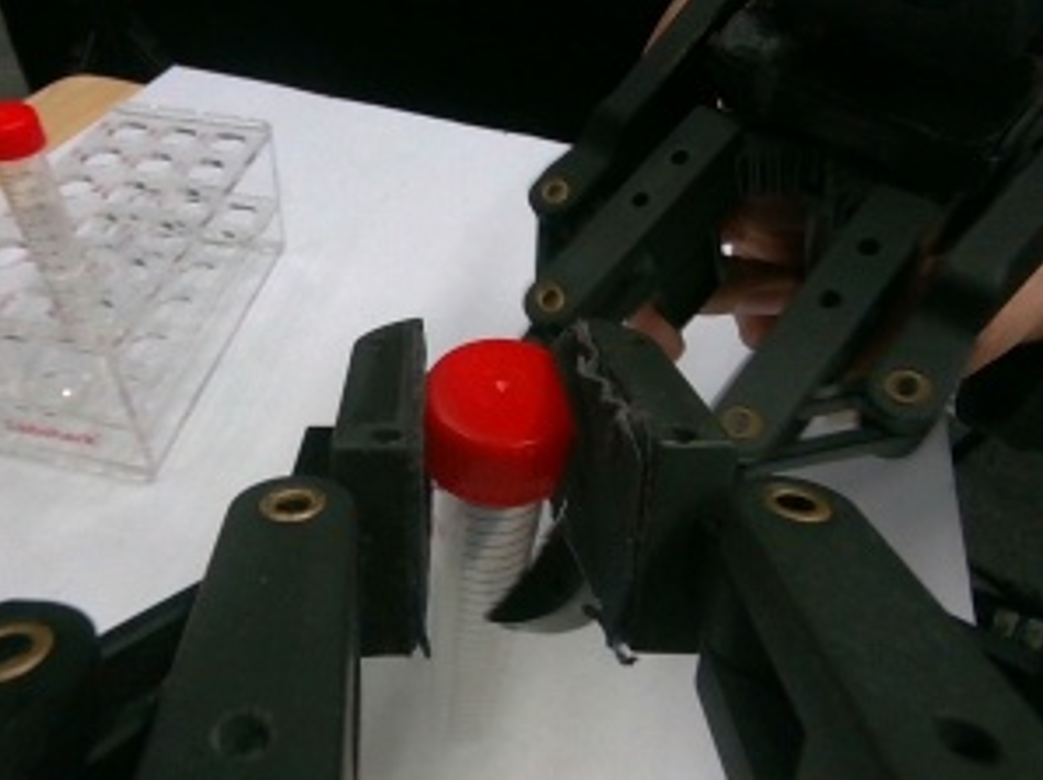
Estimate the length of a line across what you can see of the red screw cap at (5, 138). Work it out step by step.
Real span ≈ 1.8 cm
Edge pixels: (5, 103), (5, 159)
Span in pixels = 159 − 103 = 56 px
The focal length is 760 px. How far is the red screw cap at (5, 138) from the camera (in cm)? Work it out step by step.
Depth = focal length × real span ÷ span in pixels = 760 × 1.8 ÷ 56 = 24.4 cm
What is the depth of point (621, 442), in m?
0.079
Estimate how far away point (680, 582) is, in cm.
7.8
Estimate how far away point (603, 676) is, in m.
0.243
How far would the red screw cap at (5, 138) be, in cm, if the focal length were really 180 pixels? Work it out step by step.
Depth = focal length × real span ÷ span in pixels = 180 × 1.8 ÷ 56 = 5.8 cm
